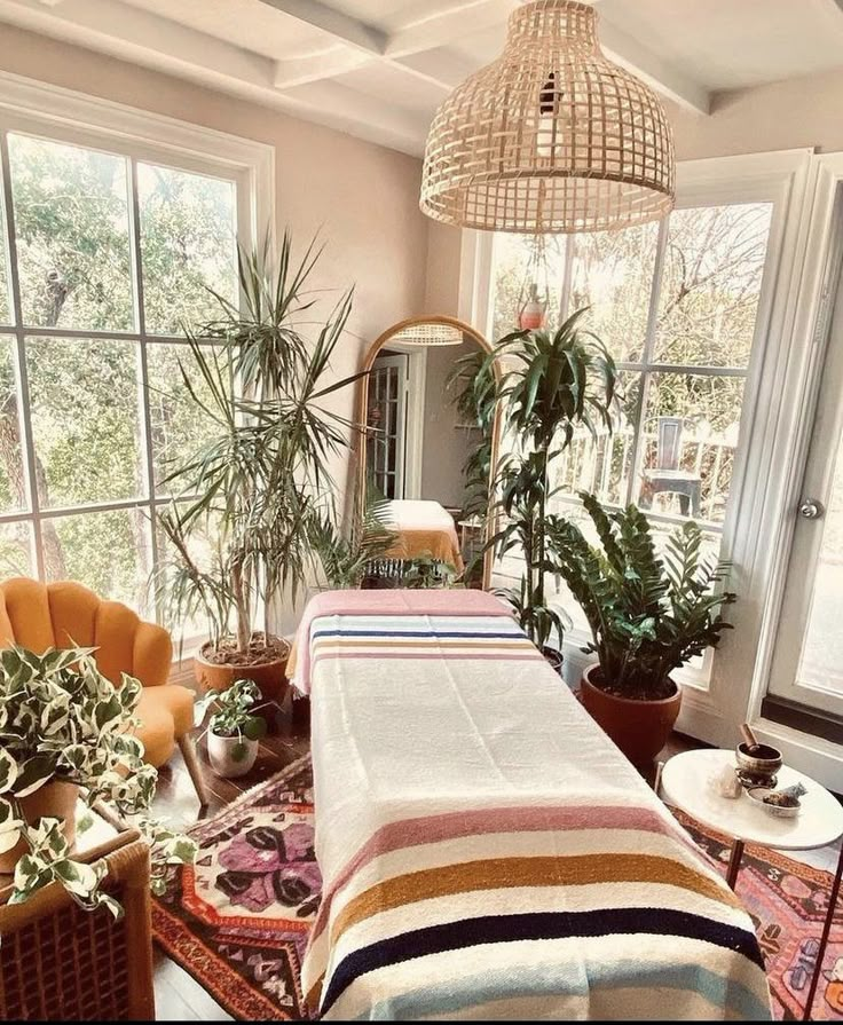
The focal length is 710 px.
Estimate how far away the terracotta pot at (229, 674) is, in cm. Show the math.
Edge pixels: (195, 679), (287, 680)
Actual size: about 35.3 cm
Apparent size = sqrt((287 - 195)^2 + (680 - 679)^2) = 92 px
Depth = focal length * actual size / apparent size = 710 * 35.3 / 92 = 272.4 cm
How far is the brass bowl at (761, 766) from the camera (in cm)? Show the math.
Edge pixels: (736, 763), (782, 763)
Actual size: about 10.8 cm
Apparent size = 782 - 736 = 46 px
Depth = focal length * actual size / apparent size = 710 * 10.8 / 46 = 166.7 cm
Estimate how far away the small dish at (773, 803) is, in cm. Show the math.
Edge pixels: (746, 794), (800, 797)
Actual size: about 12.2 cm
Apparent size = sqrt((800 - 746)^2 + (797 - 794)^2) = 54 px
Depth = focal length * actual size / apparent size = 710 * 12.2 / 54 = 160.4 cm
